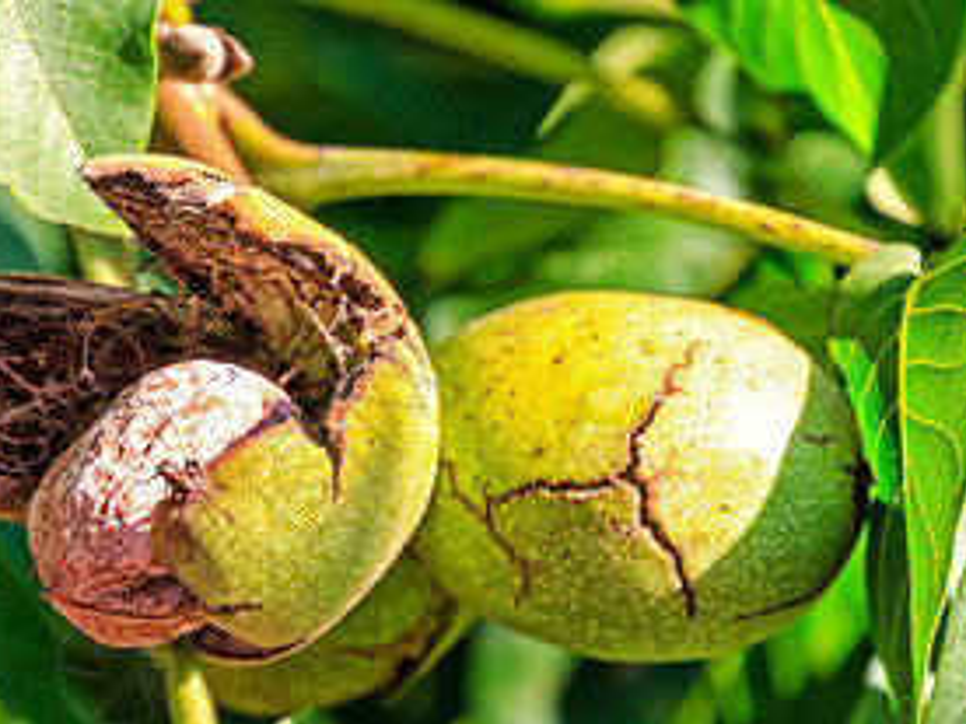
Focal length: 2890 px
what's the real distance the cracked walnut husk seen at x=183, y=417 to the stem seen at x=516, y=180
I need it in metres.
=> 0.065 metres
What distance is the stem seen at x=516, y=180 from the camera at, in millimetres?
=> 351 millimetres
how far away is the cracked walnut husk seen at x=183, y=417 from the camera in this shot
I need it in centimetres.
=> 30.9 centimetres
